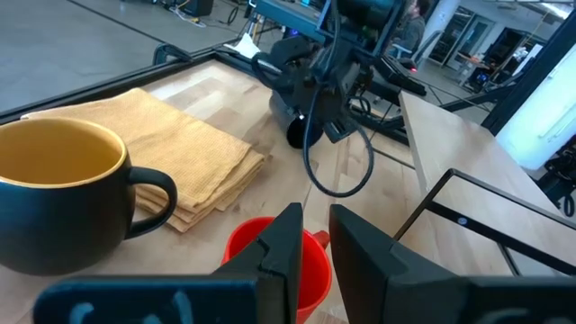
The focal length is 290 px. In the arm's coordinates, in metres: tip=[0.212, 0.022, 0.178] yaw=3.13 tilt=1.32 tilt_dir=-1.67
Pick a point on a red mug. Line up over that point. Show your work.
Red mug: at (312, 277)
Spot straight below the gripper: below the picture
Error right in the picture: about 0.048 m
Error up in the picture: about 0.059 m
Picture right, in the arm's axes = (cos(yaw), sin(yaw)) = (cos(3.13), sin(3.13)) = (-1.000, 0.012)
Picture up, in the arm's axes = (-sin(yaw), cos(yaw)) = (-0.012, -1.000)
Move = error right * picture right + error up * picture up = 0.048 * (-1.000, 0.012) + 0.059 * (-0.012, -1.000) = (-0.049, -0.058) m
Goal = tip + move = (0.212, 0.022) + (-0.049, -0.058) = (0.163, -0.036) m
Length of the move = sqrt((-0.049)^2 + (-0.058)^2) = 0.076 m
Lined up to begin with (within 0.02 m)? 0.076 >= 0.02, so no
